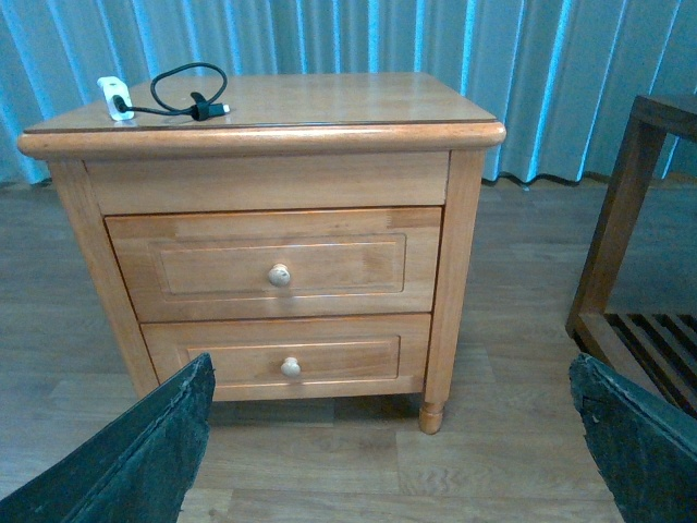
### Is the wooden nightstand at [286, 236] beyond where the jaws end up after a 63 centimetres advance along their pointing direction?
nope

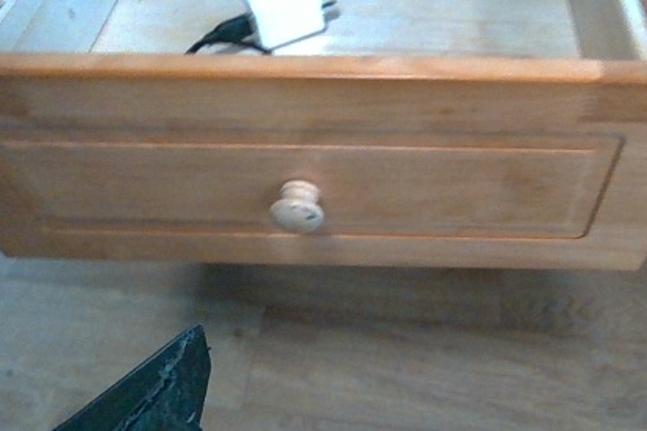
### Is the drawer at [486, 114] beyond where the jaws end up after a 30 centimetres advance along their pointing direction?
nope

